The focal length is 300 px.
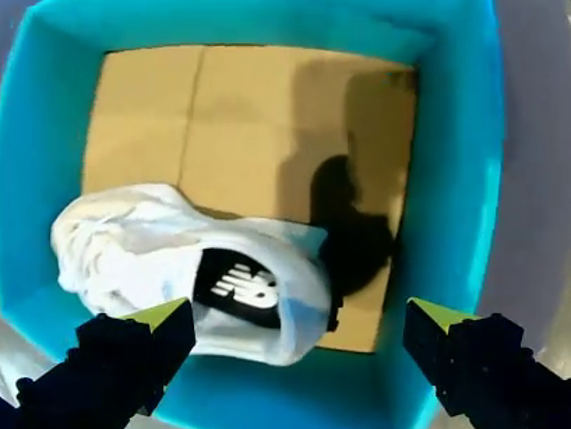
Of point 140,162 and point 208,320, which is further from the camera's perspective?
point 140,162

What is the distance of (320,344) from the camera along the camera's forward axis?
271 mm

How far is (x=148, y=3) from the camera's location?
0.575 ft

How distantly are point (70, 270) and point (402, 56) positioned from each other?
337 millimetres

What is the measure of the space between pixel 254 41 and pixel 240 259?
0.199m

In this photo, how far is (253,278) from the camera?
0.230 m

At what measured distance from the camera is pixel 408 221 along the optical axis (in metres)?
0.232

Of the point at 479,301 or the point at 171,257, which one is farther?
the point at 479,301

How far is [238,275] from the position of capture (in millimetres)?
232

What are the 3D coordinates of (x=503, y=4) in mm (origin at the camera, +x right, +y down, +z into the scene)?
(250, -237, 204)

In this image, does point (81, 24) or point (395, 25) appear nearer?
point (395, 25)

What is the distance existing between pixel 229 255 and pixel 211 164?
0.296 feet

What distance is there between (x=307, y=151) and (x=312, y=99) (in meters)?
0.048

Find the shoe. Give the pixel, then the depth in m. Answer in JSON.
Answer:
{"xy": [191, 267], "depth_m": 0.177}

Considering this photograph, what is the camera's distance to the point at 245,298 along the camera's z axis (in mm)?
227

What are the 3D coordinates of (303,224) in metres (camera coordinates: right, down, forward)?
(0.016, 0.009, 0.261)

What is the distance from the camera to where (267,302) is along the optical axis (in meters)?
0.224

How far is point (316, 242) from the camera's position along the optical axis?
238 mm
